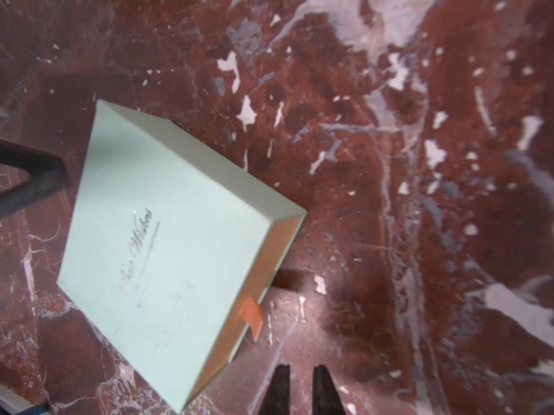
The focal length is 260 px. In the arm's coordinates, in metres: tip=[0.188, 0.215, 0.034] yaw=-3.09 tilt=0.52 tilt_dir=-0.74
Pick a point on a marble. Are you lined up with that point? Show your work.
Marble: at (463, 130)
Spot straight below the gripper: (321, 340)
Offset right in the image ≈ 0.052 m
Offset up in the image ≈ 0.084 m
Image right, in the arm's axes = (cos(yaw), sin(yaw)) = (cos(-3.09), sin(-3.09)) = (-0.999, -0.052)
Image up, in the arm's axes = (-sin(yaw), cos(yaw)) = (0.052, -0.999)
Move = offset right × image right + offset up × image up = 0.052 × (-0.999, -0.052) + 0.084 × (0.052, -0.999) = (-0.048, -0.087) m
New position = tip + move = (0.188, 0.215) + (-0.048, -0.087) = (0.140, 0.128) m
Distance to move = √((-0.048)² + (-0.087)²) = 0.099 m
Lined up (within 0.02 m)? 0.099 ≥ 0.02, so no
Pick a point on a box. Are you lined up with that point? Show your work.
Box: at (181, 235)
Spot straight below the gripper: (321, 340)
Offset right in the image ≈ -0.046 m
Offset up in the image ≈ 0.048 m
Image right, in the arm's axes = (cos(yaw), sin(yaw)) = (cos(-3.09), sin(-3.09)) = (-0.999, -0.052)
Image up, in the arm's axes = (-sin(yaw), cos(yaw)) = (0.052, -0.999)
Move = offset right × image right + offset up × image up = -0.046 × (-0.999, -0.052) + 0.048 × (0.052, -0.999) = (0.048, -0.046) m
New position = tip + move = (0.188, 0.215) + (0.048, -0.046) = (0.236, 0.169) m
Distance to move = √(0.048² + (-0.046)²) = 0.066 m
Lined up (within 0.02 m)? 0.066 ≥ 0.02, so no
